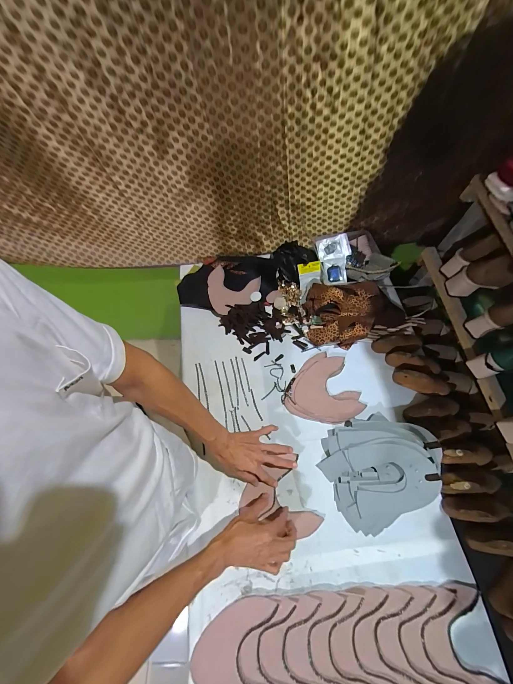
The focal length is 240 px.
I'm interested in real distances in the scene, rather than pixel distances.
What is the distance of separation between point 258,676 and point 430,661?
31.5cm

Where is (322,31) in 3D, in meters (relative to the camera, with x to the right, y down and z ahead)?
(0.123, -0.576, 0.453)

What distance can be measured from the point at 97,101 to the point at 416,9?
63.3cm

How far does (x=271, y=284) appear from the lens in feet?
2.553

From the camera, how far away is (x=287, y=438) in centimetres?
61.5

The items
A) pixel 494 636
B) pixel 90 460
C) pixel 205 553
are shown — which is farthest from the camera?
pixel 494 636

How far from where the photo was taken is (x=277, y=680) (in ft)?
1.448

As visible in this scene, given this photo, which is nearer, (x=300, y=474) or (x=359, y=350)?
(x=300, y=474)

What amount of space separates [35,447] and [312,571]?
589 millimetres

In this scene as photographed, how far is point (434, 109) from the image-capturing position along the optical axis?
0.573 meters

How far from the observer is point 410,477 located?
49.9cm

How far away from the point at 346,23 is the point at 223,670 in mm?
1208

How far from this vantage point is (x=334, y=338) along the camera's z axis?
0.681m

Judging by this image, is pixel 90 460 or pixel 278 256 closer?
pixel 90 460

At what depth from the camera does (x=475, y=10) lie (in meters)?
0.435

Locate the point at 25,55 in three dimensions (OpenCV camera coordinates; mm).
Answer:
(-422, -523, 445)

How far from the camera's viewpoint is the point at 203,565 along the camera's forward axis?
401 mm

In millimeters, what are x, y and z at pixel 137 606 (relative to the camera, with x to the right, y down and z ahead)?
(-163, 361, 332)

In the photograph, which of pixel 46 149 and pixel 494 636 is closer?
pixel 494 636

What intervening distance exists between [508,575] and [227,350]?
2.512 ft

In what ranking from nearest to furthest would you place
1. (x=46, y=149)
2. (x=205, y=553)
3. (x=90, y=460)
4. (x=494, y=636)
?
(x=90, y=460) < (x=205, y=553) < (x=494, y=636) < (x=46, y=149)

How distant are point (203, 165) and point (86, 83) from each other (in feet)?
0.879

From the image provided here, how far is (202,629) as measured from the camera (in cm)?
47.2
